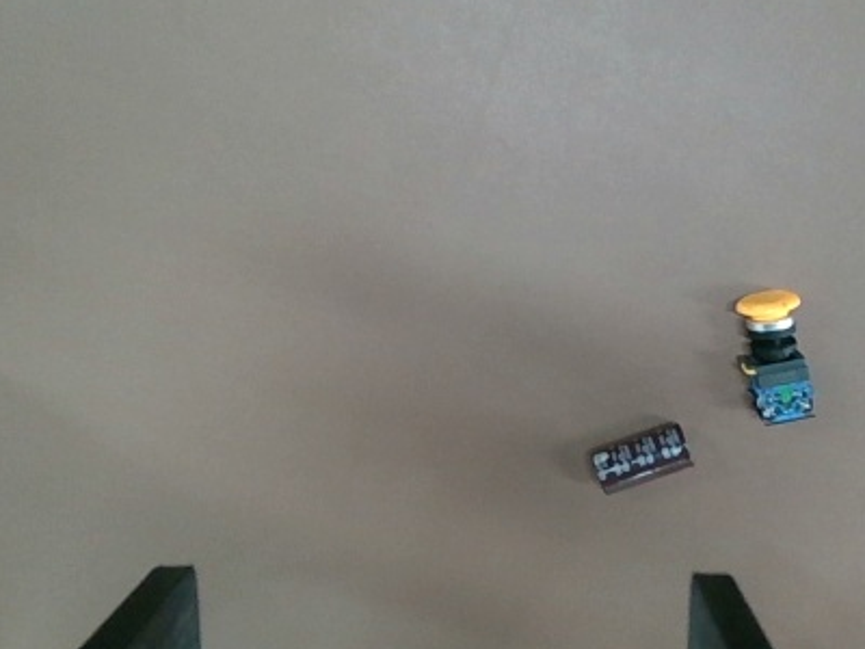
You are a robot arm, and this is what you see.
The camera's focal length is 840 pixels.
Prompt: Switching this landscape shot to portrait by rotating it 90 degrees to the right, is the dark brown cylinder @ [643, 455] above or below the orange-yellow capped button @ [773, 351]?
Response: Above

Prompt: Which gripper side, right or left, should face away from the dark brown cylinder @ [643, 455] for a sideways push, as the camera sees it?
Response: Left

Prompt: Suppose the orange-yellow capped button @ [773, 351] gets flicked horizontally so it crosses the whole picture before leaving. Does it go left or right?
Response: Left

